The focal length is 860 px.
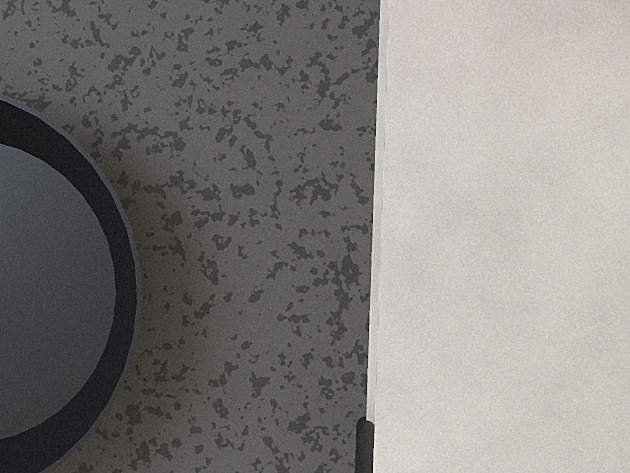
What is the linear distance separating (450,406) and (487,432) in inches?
0.55

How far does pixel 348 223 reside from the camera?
51.6cm

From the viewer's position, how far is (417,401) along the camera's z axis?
26.6cm

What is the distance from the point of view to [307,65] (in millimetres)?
518

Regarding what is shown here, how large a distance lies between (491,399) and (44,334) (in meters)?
0.338

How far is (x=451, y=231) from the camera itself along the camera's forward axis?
0.266 metres

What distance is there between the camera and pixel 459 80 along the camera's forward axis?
0.266 metres

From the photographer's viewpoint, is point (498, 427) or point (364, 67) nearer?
point (498, 427)

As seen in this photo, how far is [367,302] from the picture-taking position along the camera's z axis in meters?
0.515

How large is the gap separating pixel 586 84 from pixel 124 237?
0.297 meters

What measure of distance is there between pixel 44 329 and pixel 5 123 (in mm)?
126

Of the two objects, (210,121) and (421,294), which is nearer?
(421,294)

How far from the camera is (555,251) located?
26.4 centimetres

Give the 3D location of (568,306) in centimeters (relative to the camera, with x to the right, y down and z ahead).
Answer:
(7.8, 2.2, 26.4)

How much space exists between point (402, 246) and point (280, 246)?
256 mm

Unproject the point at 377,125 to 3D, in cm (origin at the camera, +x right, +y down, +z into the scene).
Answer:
(3.7, -6.5, 50.4)

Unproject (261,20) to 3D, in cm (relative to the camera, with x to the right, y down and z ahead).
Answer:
(-3.3, -13.1, 52.0)

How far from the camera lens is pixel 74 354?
521 millimetres

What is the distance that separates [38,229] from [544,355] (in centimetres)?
35.5

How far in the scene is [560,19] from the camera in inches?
10.41
